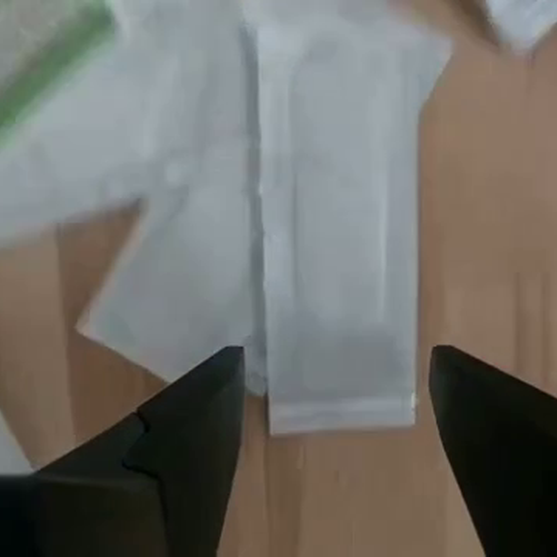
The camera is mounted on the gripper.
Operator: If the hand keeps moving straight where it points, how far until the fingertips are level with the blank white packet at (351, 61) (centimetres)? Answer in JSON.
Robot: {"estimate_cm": 2.6}
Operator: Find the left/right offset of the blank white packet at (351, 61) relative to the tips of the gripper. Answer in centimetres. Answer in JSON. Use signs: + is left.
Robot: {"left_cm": -0.2}
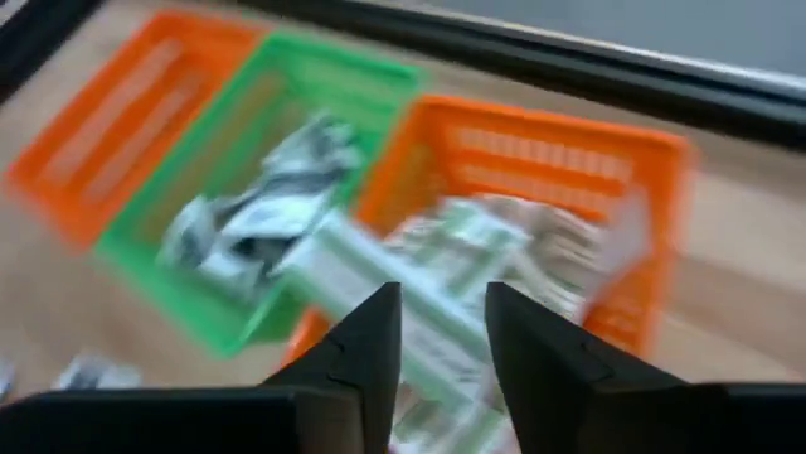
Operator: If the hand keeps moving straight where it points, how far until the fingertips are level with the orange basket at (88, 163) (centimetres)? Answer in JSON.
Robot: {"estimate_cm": 17.9}
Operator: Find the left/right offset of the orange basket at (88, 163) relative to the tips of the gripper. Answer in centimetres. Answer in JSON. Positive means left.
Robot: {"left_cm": 23.2}
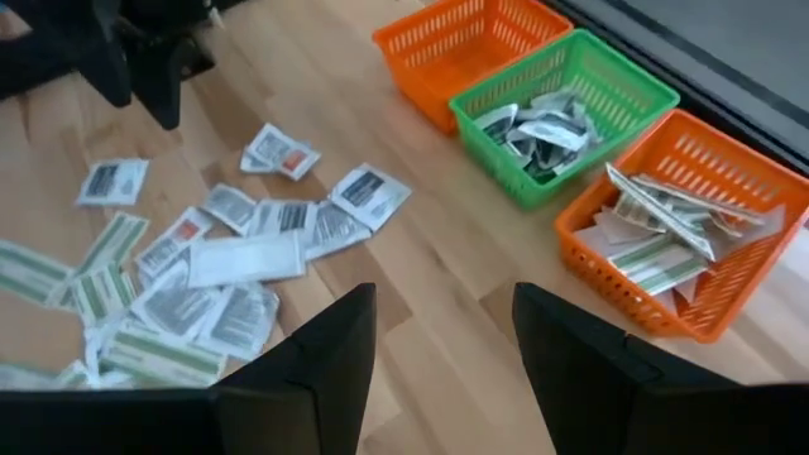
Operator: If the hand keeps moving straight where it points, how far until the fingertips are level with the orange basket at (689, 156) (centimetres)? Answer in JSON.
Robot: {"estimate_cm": 22.4}
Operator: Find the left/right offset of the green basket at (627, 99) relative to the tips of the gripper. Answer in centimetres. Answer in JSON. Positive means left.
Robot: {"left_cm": -17.7}
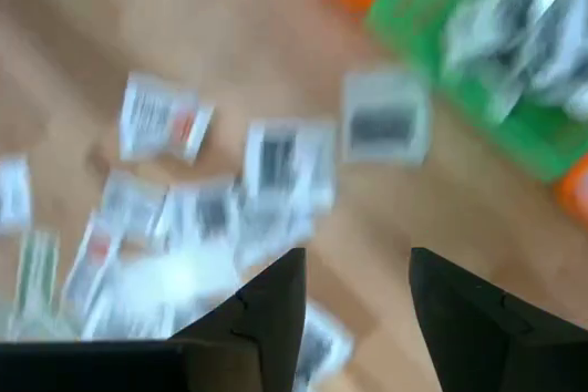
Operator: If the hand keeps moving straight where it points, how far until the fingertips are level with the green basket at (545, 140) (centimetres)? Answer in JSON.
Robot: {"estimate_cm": 8.7}
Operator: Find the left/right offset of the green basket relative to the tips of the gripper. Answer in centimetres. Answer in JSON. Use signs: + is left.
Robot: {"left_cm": -10.0}
